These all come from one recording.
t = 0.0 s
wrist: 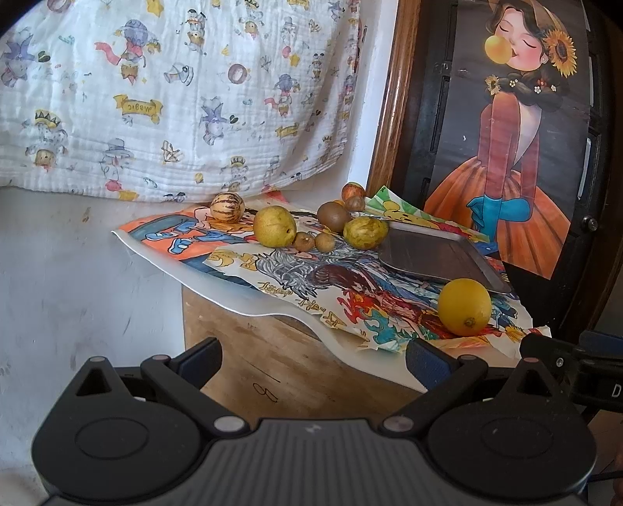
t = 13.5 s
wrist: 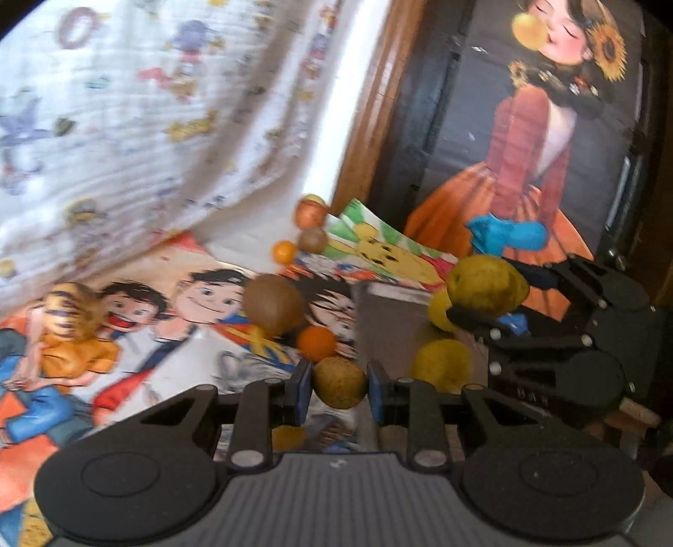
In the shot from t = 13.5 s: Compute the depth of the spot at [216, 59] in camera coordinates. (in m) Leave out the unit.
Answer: 0.228
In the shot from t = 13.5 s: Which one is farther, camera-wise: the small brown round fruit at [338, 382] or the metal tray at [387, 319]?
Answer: metal tray
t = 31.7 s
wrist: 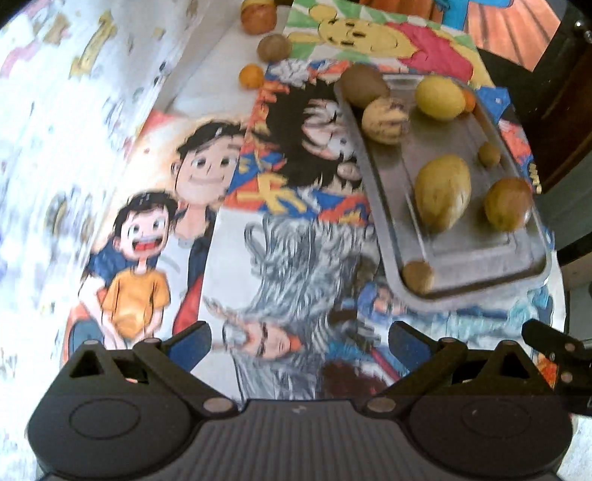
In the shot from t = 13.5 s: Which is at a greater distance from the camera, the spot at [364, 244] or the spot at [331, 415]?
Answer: spot at [364, 244]
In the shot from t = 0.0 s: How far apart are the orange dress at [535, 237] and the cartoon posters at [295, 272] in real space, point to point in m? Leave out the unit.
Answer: 1.008
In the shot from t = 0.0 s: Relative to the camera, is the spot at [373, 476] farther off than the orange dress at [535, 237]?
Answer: nope
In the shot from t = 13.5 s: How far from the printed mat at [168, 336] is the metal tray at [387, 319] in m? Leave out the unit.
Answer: 0.235
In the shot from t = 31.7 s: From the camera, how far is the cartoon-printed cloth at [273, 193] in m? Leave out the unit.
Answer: 0.255
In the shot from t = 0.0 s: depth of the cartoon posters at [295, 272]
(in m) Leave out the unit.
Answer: 0.289
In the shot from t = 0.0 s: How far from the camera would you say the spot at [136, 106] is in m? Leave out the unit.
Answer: 0.258
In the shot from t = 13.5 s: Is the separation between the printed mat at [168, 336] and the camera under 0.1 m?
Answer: nope
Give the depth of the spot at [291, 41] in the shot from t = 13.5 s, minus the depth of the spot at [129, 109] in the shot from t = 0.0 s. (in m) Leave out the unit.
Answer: 0.090
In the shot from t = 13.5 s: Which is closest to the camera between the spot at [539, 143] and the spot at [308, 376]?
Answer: spot at [308, 376]
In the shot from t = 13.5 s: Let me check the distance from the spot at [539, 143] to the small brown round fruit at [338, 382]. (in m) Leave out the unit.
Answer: 0.886
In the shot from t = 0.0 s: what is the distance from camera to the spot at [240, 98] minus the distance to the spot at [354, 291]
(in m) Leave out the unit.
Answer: 0.106
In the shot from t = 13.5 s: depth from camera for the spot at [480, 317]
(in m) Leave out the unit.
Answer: 0.217
